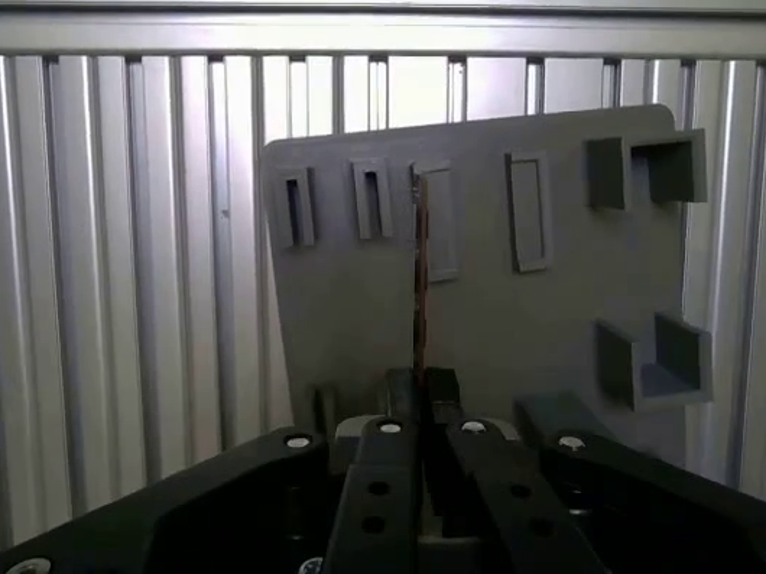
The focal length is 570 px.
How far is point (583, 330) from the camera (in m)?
0.293
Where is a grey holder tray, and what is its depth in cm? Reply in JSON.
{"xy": [554, 249], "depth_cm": 28.7}
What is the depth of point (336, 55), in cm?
28.0
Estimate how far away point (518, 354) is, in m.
0.293
